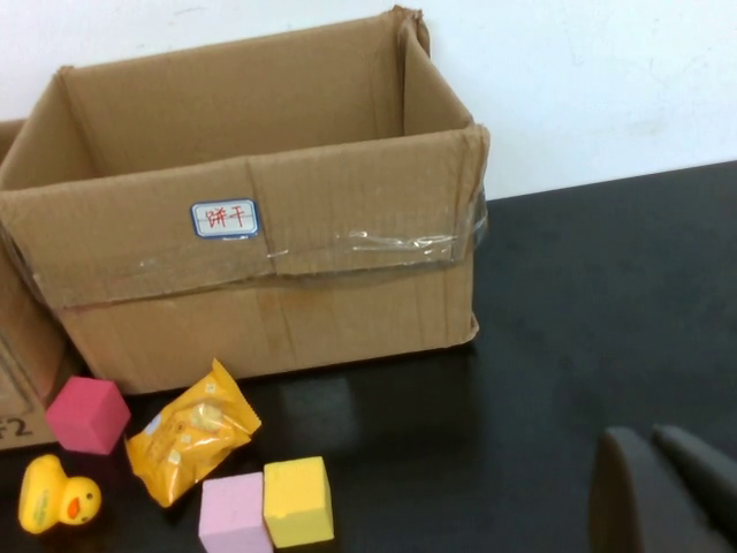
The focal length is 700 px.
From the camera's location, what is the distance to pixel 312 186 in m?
0.407

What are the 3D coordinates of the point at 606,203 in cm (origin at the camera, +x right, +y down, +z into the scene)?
(22.2, -8.3, 65.3)

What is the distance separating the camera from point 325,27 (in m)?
0.551

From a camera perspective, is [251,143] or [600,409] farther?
[251,143]

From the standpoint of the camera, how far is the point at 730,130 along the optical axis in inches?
26.87

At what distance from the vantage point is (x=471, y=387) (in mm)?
502

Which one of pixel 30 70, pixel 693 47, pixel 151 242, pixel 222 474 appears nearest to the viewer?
pixel 151 242

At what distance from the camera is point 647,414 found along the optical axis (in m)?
0.471

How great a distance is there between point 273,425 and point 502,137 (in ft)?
1.146

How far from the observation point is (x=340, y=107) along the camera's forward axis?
584 millimetres

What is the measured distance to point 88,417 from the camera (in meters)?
0.470

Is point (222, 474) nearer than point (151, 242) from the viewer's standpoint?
No

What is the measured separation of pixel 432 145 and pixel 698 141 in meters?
0.407

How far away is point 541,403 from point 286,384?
18.5 cm

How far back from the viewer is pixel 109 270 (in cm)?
43.6

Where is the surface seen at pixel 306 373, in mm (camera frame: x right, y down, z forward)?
(-45, 62, 526)

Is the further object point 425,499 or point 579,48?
point 579,48

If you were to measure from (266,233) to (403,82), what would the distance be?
0.724 ft

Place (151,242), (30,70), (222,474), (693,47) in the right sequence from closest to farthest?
(151,242), (222,474), (30,70), (693,47)

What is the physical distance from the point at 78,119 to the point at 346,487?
35.2cm

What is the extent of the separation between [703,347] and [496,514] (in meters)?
0.208

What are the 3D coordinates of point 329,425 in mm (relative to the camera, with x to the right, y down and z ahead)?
(-26, 93, 487)

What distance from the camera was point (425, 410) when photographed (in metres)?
0.490
